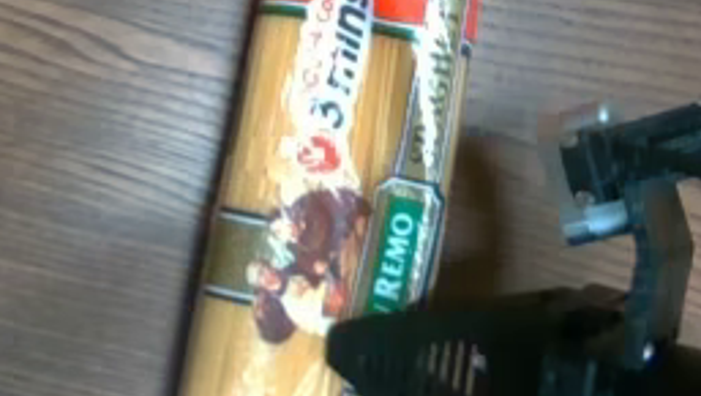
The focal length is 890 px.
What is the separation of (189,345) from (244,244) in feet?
0.155

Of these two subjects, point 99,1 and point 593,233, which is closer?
point 593,233

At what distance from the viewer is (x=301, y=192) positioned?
0.319 metres

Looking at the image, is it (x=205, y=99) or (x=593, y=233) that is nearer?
(x=593, y=233)

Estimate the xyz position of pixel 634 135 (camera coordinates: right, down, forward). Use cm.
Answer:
(8.2, -1.8, 26.3)

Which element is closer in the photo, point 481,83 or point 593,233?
point 593,233

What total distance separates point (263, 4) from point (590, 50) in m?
0.144

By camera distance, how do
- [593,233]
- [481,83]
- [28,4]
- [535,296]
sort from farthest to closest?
1. [481,83]
2. [28,4]
3. [535,296]
4. [593,233]

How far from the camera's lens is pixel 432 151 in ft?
1.080

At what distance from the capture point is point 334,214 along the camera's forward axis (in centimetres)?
32.0

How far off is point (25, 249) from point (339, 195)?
0.120 m

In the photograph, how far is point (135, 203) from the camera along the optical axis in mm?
335

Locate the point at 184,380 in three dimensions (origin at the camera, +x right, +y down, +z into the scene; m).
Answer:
(-0.061, 0.067, 0.325)

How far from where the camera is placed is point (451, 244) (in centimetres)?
36.8

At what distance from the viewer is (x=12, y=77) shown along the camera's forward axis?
0.321m

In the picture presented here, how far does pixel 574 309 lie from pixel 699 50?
0.561 ft

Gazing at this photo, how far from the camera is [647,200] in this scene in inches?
10.29

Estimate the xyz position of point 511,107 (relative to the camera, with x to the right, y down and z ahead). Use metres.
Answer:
(0.066, -0.038, 0.371)

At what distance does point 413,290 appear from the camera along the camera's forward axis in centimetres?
33.0

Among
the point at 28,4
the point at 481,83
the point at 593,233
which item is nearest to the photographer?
the point at 593,233

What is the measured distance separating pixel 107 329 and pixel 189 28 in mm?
119

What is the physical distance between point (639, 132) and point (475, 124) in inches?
4.33

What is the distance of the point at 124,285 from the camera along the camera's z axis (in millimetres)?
335
